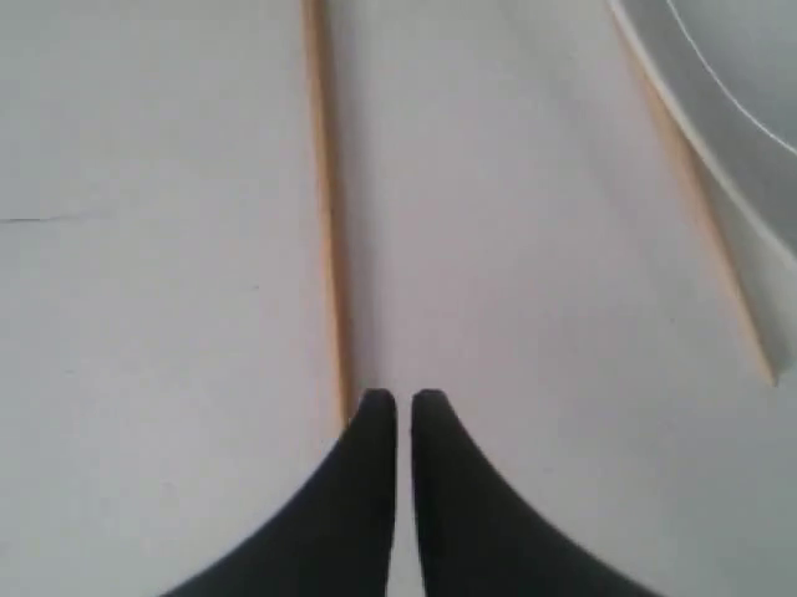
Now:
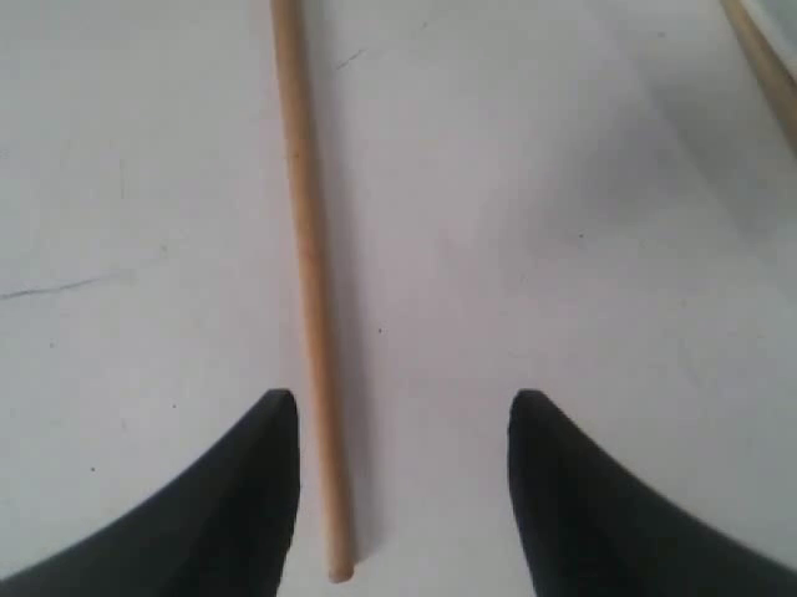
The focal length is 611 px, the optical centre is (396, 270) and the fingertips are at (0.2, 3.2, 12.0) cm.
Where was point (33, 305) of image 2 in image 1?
[25, 229]
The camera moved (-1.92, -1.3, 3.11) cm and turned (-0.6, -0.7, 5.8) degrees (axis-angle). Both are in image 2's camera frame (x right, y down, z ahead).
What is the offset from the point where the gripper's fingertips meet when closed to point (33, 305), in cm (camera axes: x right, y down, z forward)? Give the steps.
Same point in image 1: (25, 229)
Lens distortion: small
Corrected for the turn = (25, 229) rotated by (0.6, 0.7, -5.8) degrees = (32, 260)
Disparity in y = 260 − 305 = -45 px
Pixels from centre = 260 − 270 = -10 px
Depth = (focal length × move down − pixels from centre × move ahead) / disparity = (611 × (-1.3) − (-10) × 3.11) / (-45) = (-794.3 − (-31.1)) / (-45) = -763.2 / (-45) = 17.0 cm
Right of the camera = (x − centre x) × depth / focal length = (33 − 396) × 17.0 / 611 = -10.1 cm
Down from the camera = (y − centre y) × depth / focal length = (305 − 270) × 17.0 / 611 = 1.0 cm
From the fingertips = (right, down, depth) − fingertips = (-10.1, 1.0, 17.0) − (0.2, 3.2, 12.0) = (-10.3, -2.2, 5.0) cm
Is that point where the fingertips would close? no
